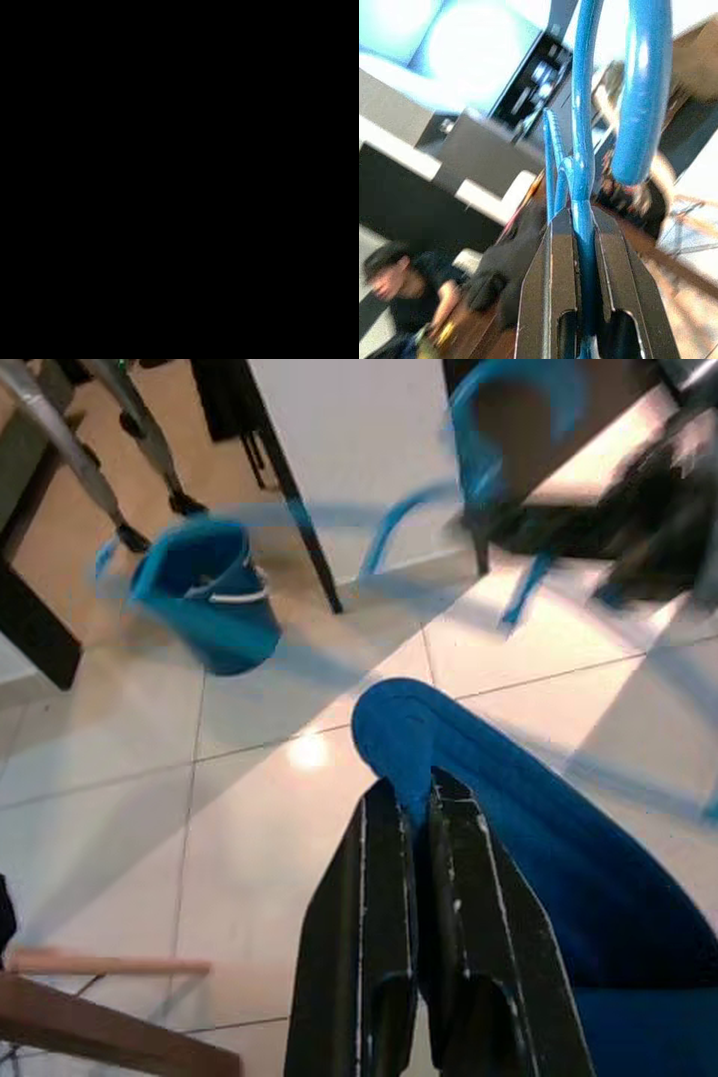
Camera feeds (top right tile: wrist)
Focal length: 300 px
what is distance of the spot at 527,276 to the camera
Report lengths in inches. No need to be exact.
3
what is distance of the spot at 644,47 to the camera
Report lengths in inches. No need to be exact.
2
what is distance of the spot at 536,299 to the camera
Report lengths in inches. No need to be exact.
3
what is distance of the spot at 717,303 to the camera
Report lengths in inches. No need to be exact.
26
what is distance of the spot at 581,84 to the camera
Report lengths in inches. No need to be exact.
4
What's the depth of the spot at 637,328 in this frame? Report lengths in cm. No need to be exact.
6
